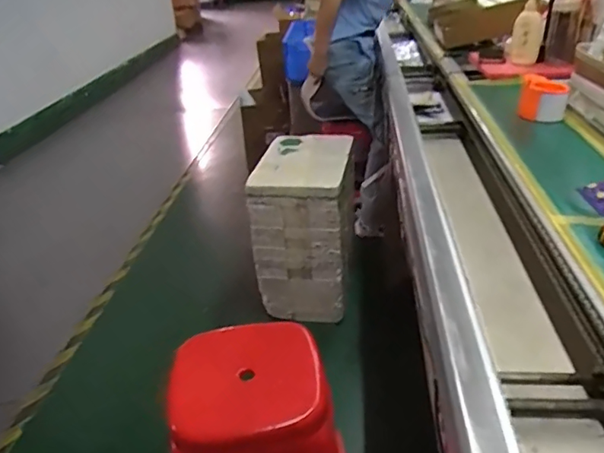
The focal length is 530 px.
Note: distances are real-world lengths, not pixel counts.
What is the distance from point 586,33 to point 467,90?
357 mm

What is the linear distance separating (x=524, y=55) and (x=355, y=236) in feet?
2.928

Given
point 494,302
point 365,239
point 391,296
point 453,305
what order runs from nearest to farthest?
1. point 453,305
2. point 494,302
3. point 391,296
4. point 365,239

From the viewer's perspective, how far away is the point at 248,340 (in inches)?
39.91

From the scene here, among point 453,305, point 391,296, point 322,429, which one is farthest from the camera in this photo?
point 391,296

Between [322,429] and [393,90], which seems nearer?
[322,429]

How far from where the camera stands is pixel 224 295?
2.144 metres

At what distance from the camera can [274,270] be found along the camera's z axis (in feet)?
5.462

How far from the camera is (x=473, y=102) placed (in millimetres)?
1292

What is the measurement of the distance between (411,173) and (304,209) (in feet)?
2.035

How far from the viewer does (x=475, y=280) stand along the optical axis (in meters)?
0.832

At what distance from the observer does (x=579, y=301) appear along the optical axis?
2.091 feet

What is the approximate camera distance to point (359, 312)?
1690 mm

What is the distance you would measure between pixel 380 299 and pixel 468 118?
0.610m

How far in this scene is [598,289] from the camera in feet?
2.026

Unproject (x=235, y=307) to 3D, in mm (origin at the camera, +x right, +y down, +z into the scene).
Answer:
(-269, 327, 2142)

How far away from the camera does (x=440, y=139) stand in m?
1.341

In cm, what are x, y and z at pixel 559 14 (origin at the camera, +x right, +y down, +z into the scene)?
(67.8, -56.0, 139.8)

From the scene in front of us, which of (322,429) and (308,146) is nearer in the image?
(322,429)

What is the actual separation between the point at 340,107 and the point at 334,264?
741 millimetres

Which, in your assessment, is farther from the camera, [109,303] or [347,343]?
[109,303]

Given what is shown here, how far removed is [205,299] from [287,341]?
3.886ft

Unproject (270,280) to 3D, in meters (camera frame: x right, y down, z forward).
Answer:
(-0.100, 0.172, 1.683)
